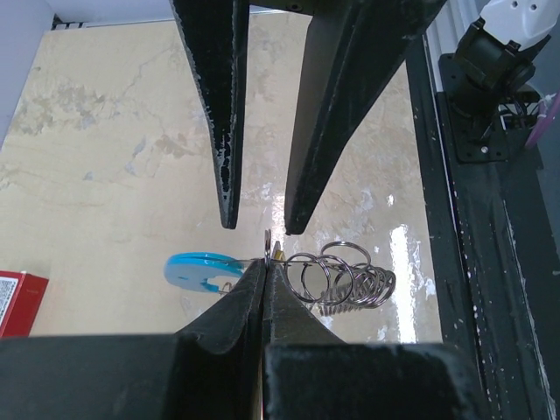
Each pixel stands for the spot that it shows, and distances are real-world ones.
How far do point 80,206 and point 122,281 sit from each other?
0.486 ft

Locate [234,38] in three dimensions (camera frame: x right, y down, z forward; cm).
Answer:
(-1.1, -3.8, 7.3)

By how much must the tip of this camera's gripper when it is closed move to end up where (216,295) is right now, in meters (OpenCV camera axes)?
(-0.085, 0.087, 0.313)

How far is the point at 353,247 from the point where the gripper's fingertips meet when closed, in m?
0.326

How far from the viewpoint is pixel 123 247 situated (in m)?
0.500

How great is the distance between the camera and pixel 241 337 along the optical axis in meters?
0.072

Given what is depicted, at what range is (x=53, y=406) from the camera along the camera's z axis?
2.9 centimetres

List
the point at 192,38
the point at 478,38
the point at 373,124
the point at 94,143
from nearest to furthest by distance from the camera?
the point at 192,38 → the point at 478,38 → the point at 373,124 → the point at 94,143

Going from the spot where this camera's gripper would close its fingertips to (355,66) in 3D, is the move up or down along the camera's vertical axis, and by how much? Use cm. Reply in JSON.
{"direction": "up", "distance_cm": 5.8}

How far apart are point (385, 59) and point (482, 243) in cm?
44.4

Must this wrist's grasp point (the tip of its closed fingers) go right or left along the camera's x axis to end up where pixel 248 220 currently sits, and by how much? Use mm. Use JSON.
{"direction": "left", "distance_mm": 45}

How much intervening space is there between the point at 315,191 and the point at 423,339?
15.24 inches

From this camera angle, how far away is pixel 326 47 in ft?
0.273

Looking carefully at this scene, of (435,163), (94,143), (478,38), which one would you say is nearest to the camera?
(478,38)

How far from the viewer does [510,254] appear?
1.425 ft

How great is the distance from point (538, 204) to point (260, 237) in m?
0.379

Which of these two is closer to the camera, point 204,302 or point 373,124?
point 204,302

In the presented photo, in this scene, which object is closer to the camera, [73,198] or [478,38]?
[478,38]

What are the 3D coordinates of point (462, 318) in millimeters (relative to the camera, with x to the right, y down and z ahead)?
(220, 131, 421)

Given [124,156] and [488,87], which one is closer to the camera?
[488,87]

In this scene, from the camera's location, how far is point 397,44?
0.245 ft

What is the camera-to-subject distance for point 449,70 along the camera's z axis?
54.0cm

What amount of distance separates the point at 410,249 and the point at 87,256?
1.519ft

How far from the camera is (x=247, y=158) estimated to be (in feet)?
1.749

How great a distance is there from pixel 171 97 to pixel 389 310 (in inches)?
19.34

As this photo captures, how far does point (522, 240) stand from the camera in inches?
17.24

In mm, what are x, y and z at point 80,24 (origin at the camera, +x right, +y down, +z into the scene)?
(-438, -404, 721)
